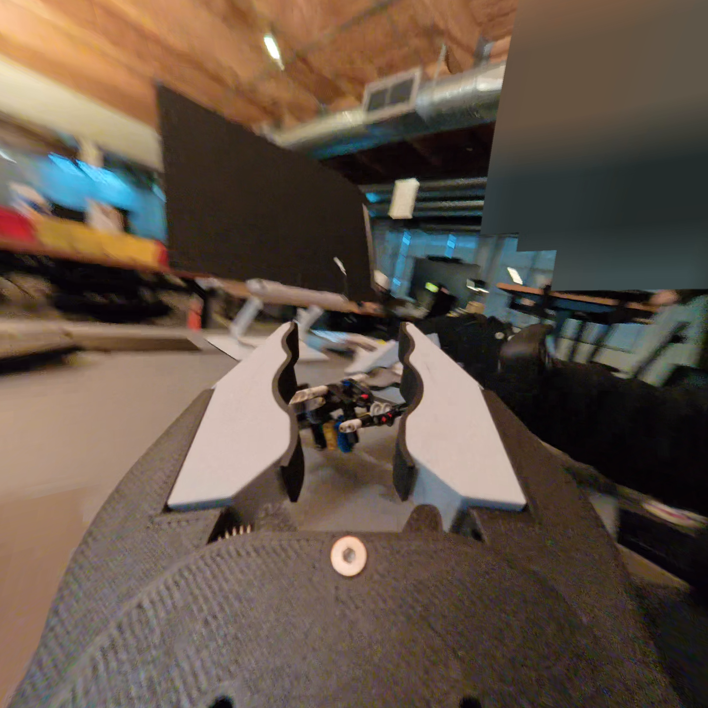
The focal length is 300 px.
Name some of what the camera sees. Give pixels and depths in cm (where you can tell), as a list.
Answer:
- vent grille [391, 92]: 292.9 cm
- wood-plank ceiling [172, 49]: 404.9 cm
- strip light [273, 48]: 338.5 cm
- grey worktop [96, 413]: 29.0 cm
- wood-topped desk [574, 297]

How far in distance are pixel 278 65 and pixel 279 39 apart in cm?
37.6

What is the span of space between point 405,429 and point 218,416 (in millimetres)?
51

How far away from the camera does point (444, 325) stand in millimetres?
274

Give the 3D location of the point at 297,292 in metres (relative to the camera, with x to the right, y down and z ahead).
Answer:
(-0.105, -0.114, 0.550)

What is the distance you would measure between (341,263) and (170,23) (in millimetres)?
4553

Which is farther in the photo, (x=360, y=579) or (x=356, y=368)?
(x=356, y=368)

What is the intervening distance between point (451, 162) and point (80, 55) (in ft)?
18.696

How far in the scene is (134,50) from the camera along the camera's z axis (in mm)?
3845

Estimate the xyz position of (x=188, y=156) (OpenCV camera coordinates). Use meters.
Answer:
(-0.253, -0.302, 0.454)

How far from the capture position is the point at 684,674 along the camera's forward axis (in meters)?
0.158

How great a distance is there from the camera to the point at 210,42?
3.395 metres

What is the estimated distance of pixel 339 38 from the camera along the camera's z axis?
3.158 m

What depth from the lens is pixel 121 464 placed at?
0.233 m

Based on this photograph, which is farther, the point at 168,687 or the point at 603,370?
the point at 603,370

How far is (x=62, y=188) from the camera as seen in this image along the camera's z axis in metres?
4.440

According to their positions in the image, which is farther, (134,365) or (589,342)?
(589,342)

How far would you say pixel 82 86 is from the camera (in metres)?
4.519
